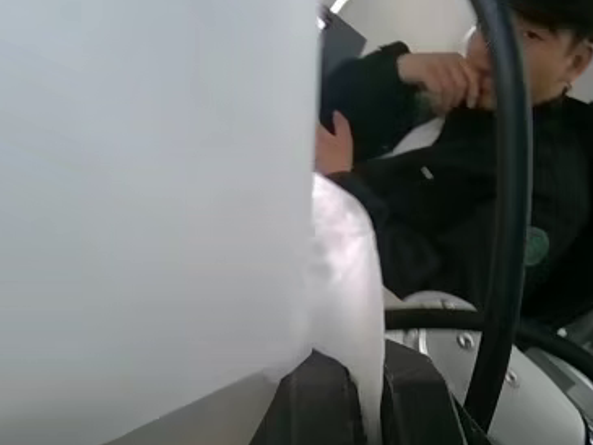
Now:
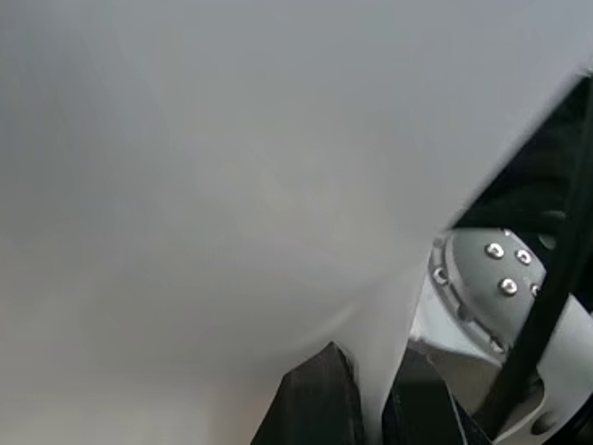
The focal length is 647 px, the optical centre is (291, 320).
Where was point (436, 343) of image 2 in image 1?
hidden
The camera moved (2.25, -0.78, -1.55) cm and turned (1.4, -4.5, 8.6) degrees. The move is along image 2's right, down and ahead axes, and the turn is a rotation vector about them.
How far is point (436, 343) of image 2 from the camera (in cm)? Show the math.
Same point in image 1: hidden, so can't triangulate
Depth by eye ~ 15.8 cm
